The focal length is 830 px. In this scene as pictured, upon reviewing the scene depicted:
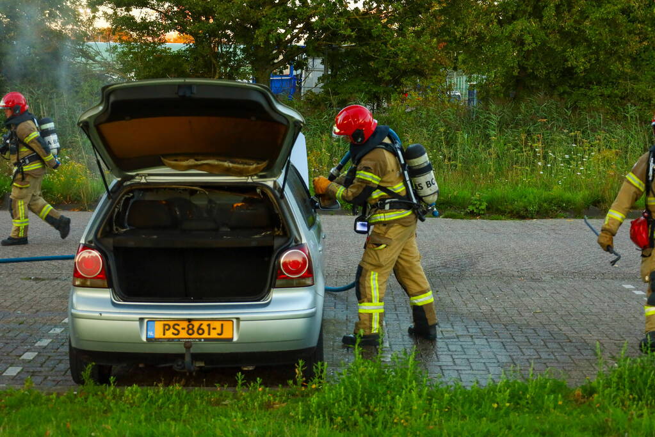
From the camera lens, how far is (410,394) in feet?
14.5

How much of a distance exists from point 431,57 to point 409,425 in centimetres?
2132

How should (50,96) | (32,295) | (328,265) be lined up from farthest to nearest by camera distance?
(50,96), (328,265), (32,295)

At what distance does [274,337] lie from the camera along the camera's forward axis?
15.8ft

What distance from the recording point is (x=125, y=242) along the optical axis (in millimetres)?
5164

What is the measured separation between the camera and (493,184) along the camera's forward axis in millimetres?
15469

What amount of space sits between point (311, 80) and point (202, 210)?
20.8 m

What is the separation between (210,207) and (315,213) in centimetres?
82

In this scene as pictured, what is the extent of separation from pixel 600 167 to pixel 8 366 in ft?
41.2

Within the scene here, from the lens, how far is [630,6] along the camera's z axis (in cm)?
2361

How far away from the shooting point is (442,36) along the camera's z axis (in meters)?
26.2

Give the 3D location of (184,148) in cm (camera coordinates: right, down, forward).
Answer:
(-95, -47, 553)

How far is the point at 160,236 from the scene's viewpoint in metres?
5.29

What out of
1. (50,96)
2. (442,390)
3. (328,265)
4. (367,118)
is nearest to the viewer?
(442,390)

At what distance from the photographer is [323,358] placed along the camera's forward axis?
5.35 metres

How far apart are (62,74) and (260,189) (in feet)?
76.2

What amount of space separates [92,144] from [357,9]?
1990 cm

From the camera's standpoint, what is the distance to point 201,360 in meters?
4.84

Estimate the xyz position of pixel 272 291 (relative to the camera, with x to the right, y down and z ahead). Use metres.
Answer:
(-0.33, 0.43, 4.92)

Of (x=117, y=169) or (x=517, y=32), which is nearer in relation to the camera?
(x=117, y=169)

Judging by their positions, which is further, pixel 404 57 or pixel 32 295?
pixel 404 57

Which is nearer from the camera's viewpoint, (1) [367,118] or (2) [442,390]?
(2) [442,390]

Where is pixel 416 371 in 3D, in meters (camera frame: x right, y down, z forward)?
(0.51, 0.88, 4.80)
